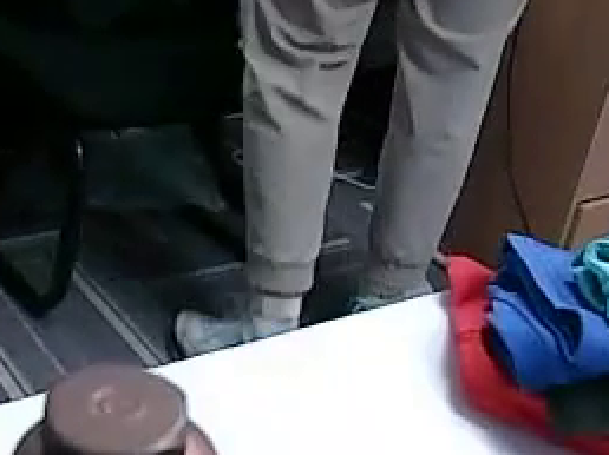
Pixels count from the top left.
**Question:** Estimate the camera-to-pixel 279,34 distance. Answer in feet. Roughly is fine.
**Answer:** 5

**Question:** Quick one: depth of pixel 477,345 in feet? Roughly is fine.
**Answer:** 2

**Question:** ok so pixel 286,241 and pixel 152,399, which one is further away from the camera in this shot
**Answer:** pixel 286,241

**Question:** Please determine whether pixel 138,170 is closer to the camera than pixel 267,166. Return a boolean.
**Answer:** false

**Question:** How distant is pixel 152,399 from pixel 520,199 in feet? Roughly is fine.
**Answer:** 7

